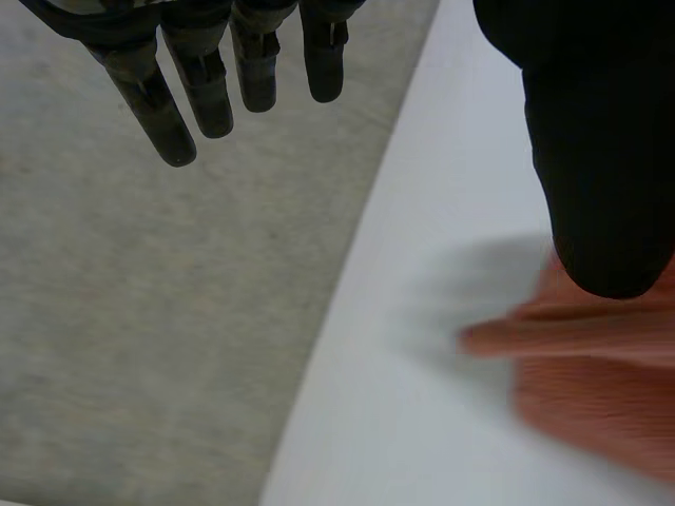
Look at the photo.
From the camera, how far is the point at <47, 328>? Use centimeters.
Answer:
I'd estimate 44.6 cm.
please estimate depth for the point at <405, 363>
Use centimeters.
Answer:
31.1 cm.
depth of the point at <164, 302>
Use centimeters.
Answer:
The depth is 48.2 cm.
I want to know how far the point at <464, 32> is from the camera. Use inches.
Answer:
Looks like 18.0 in.
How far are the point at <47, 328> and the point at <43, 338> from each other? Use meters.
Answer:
I get 0.012 m.
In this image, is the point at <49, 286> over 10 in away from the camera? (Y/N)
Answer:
Y
